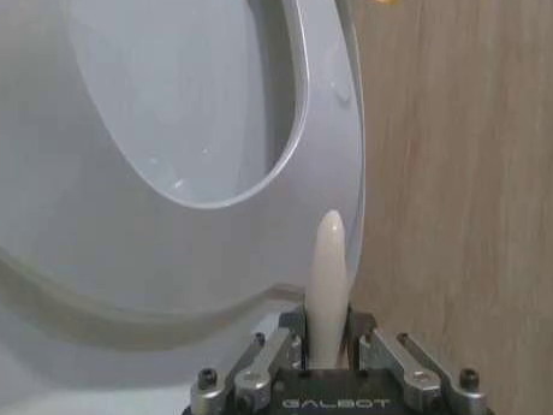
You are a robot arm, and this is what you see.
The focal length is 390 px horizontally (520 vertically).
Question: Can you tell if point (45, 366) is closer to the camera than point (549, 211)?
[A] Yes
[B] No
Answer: [A] Yes

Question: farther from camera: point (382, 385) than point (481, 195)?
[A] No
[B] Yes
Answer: [A] No

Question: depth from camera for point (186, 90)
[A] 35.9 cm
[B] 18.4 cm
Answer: [A] 35.9 cm

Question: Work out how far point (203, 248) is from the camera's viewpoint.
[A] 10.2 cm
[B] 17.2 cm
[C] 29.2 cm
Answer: [C] 29.2 cm

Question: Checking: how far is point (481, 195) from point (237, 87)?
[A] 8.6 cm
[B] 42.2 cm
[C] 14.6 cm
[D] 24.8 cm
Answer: [B] 42.2 cm

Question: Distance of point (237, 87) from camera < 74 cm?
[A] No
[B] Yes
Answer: [B] Yes

